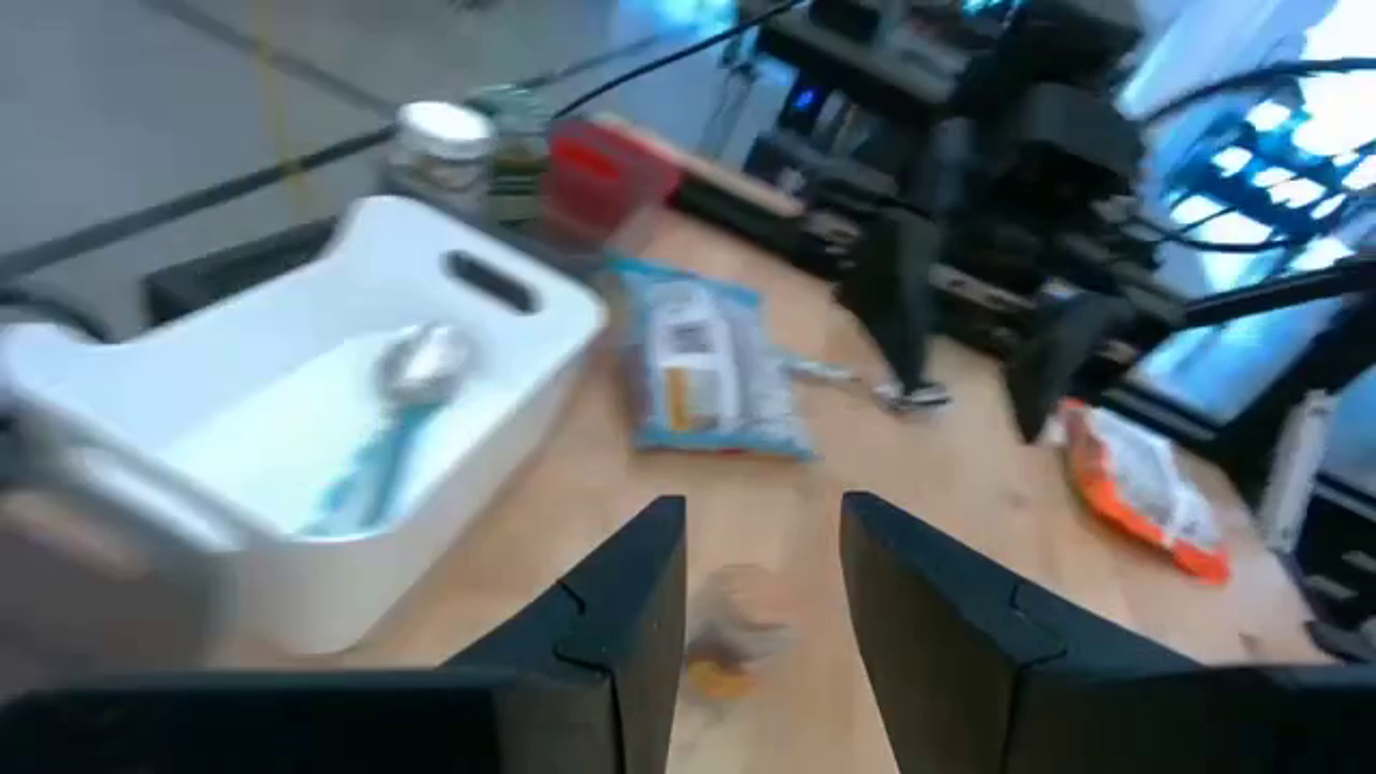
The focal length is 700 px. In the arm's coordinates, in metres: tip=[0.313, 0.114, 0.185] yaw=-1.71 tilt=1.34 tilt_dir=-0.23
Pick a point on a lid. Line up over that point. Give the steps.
Lid: pixel (446, 130)
Spot straight below the gripper: below the image
Gap right in the image: about -0.131 m
Gap up in the image: about 0.309 m
Image right, in the arm's axes = (cos(yaw), sin(yaw)) = (cos(-1.71), sin(-1.71)) = (-0.139, -0.990)
Image up, in the arm's axes = (-sin(yaw), cos(yaw)) = (0.990, -0.139)
Move = gap right * image right + gap up * image up = -0.131 * (-0.139, -0.990) + 0.309 * (0.990, -0.139) = (0.324, 0.087) m
Goal = tip + move = (0.313, 0.114) + (0.324, 0.087) = (0.637, 0.201) m
Distance to move = sqrt(0.324^2 + 0.087^2) = 0.335 m
Lined up to begin with (within 0.02 m)? 0.335 >= 0.02, so no
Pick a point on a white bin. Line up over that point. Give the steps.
White bin: pixel (121, 400)
Spot straight below the gripper: below the image
Gap right in the image: about -0.188 m
Gap up in the image: about 0.130 m
Image right, in the arm's axes = (cos(yaw), sin(yaw)) = (cos(-1.71), sin(-1.71)) = (-0.139, -0.990)
Image up, in the arm's axes = (-sin(yaw), cos(yaw)) = (0.990, -0.139)
Move = gap right * image right + gap up * image up = -0.188 * (-0.139, -0.990) + 0.130 * (0.990, -0.139) = (0.155, 0.168) m
Goal = tip + move = (0.313, 0.114) + (0.155, 0.168) = (0.468, 0.282) m
Distance to move = sqrt(0.155^2 + 0.168^2) = 0.229 m
Lined up to begin with (within 0.02 m)? 0.229 >= 0.02, so no
